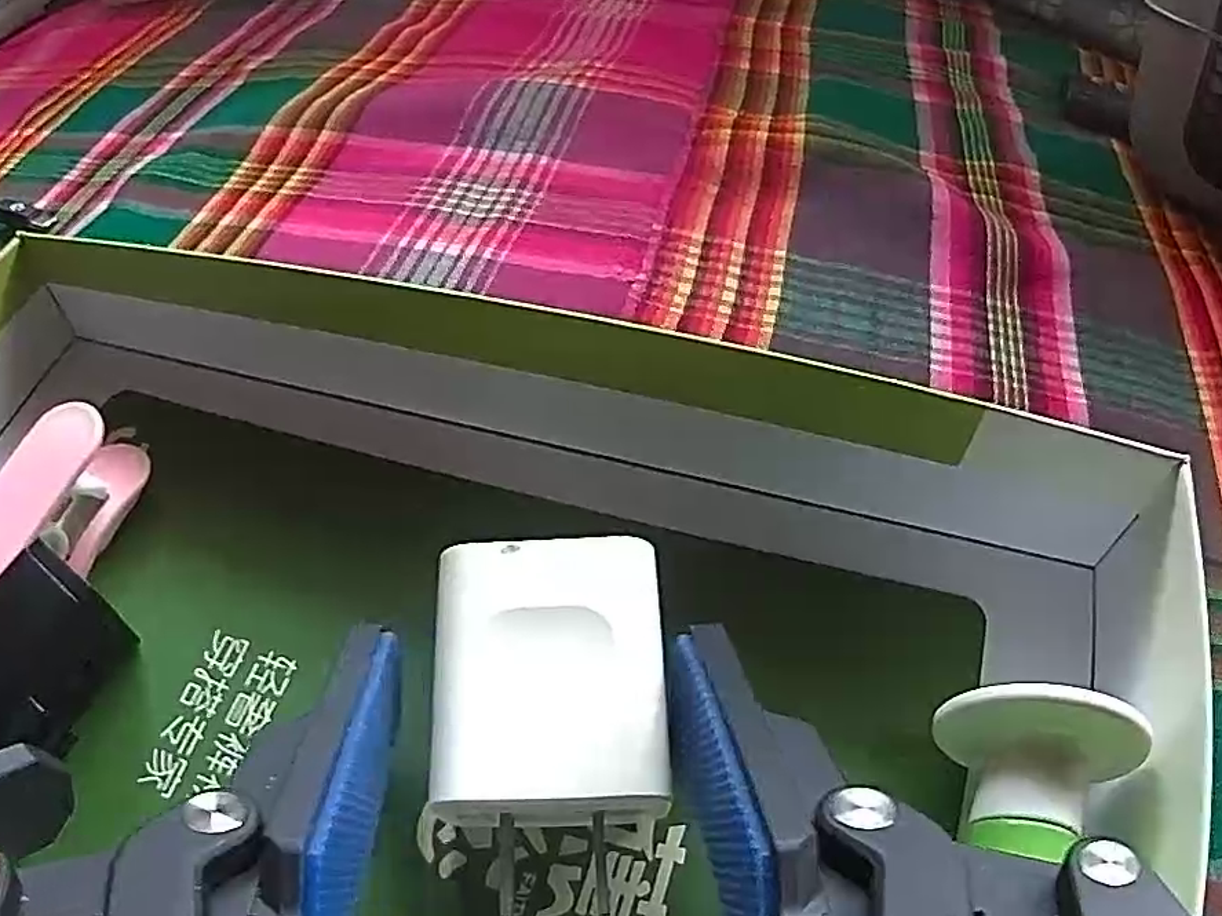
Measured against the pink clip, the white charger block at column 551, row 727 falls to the right in the image.
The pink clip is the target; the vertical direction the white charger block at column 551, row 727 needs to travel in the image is up.
